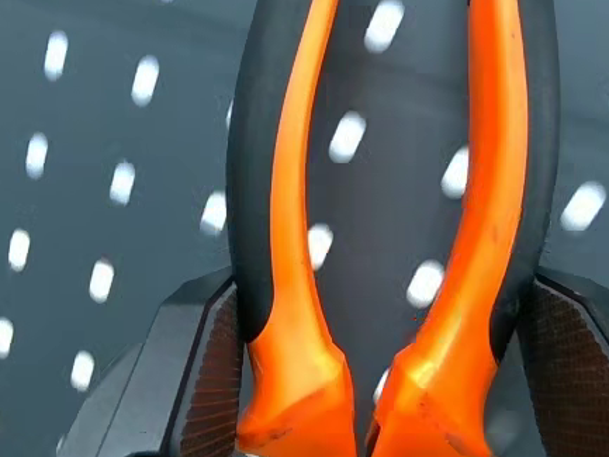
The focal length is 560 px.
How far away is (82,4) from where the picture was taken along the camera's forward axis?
4.99 inches

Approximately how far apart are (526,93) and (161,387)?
65 mm

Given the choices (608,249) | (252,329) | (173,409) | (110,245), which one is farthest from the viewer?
(110,245)

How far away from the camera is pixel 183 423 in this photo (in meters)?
0.063

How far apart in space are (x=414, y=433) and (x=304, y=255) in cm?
3.0

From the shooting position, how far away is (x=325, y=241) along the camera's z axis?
11.7cm

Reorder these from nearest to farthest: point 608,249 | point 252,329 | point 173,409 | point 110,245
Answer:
point 173,409 → point 252,329 → point 608,249 → point 110,245

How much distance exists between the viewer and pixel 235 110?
0.084 metres

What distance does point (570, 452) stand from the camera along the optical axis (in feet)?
0.246

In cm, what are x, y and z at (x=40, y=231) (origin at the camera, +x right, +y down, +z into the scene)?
(-6.2, 0.1, 13.2)

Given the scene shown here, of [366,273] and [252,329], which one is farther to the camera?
[366,273]

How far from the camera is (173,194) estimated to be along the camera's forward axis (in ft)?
0.406

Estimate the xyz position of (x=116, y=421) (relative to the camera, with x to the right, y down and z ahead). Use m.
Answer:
(-0.021, 0.022, 0.063)

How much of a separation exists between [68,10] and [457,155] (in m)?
0.093

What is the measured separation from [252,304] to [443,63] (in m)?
0.062

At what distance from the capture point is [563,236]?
0.108 m

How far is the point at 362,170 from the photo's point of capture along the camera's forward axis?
4.51 inches

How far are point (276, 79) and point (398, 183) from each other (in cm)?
4.2

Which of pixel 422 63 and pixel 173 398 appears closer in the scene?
pixel 173 398

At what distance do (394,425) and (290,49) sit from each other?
0.187 ft

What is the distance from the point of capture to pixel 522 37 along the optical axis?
82 millimetres

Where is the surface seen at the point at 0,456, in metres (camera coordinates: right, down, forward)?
(-0.077, 0.058, 0.140)

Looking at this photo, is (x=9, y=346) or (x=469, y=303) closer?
(x=469, y=303)
